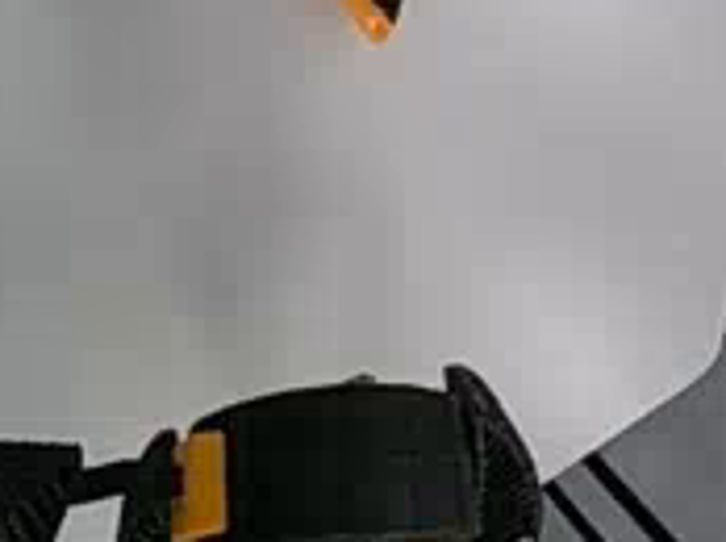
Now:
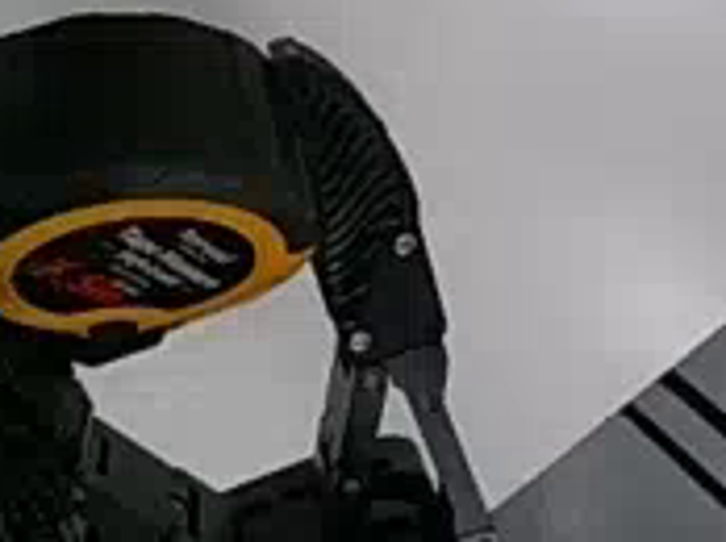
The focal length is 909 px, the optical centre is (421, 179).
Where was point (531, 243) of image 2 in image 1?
[486, 343]
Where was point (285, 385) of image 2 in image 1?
hidden
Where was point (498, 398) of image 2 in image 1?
hidden
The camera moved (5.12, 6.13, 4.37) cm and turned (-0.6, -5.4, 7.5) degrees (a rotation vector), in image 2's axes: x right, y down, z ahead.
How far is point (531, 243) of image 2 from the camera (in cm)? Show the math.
Match in image 1: (486, 343)
Lens distortion: small
With the camera's turn undone = (486, 343) rotated by (0.6, 5.4, -7.5) degrees = (593, 320)
Shift in y = 320 - 243 = 77 px
Pixels from centre = 320 - 179 = 141 px
Depth = (focal length * move down - pixels from centre * move ahead) / shift = (909 * 6.13 - 141 * 4.37) / 77 = (5572.17 - 616.17) / 77 = 4956 / 77 = 64.4 cm
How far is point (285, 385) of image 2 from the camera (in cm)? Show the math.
Match in image 1: hidden, so can't triangulate
Depth by eye ~ 57.4 cm
